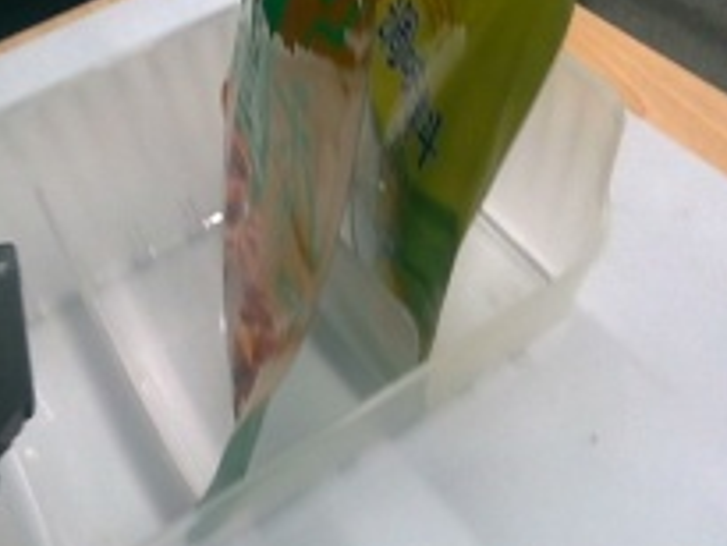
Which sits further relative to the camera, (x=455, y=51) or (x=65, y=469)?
(x=65, y=469)

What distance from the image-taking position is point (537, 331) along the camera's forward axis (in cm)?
28.9

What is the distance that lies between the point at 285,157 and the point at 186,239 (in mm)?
175

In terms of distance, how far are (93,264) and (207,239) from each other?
49 millimetres

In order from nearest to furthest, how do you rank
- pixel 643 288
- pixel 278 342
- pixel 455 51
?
pixel 455 51 < pixel 278 342 < pixel 643 288

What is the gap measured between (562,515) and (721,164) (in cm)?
19.7

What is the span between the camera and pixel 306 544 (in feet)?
0.84

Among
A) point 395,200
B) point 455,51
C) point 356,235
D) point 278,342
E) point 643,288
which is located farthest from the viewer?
point 643,288

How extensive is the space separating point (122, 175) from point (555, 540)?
20.2cm

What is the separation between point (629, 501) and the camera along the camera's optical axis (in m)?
0.26

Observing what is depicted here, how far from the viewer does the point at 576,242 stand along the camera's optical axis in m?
0.29

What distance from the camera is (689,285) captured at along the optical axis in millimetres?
308

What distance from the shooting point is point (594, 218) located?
0.874ft

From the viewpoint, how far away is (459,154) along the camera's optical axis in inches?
7.13

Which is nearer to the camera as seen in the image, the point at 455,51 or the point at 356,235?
the point at 455,51

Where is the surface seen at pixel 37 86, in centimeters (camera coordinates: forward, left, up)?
(40.7, 17.9, 10.2)

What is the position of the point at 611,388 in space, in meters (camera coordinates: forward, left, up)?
(0.284, -0.088, -0.041)

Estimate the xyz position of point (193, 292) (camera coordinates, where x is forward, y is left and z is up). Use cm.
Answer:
(31.7, 7.1, -0.8)

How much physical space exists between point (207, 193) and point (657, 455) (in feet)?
0.65

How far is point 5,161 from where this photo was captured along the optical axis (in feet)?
0.87

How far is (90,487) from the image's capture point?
0.892 ft

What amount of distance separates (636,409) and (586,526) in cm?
4.7

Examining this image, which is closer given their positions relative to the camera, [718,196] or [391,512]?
[391,512]
